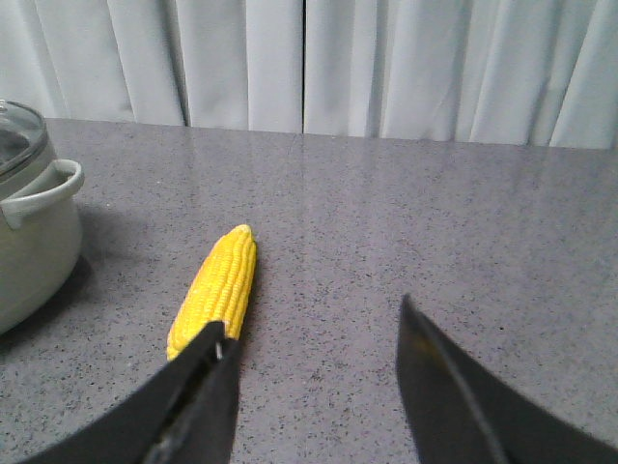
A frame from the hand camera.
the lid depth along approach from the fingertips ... 0.341 m
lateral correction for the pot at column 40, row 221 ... Left
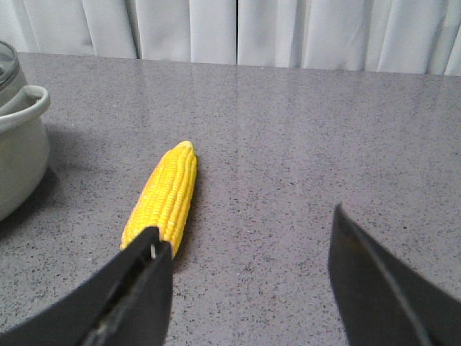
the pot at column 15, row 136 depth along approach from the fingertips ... 0.254 m
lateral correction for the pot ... Left
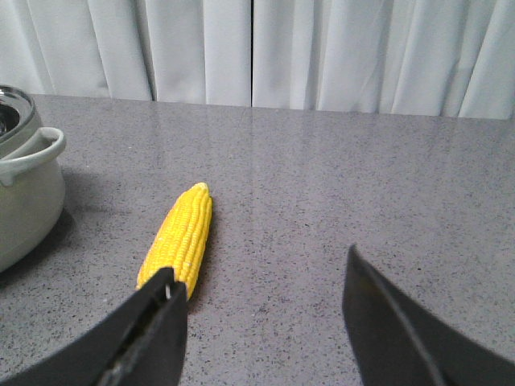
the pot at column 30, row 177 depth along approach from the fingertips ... 0.254 m
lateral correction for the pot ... Left
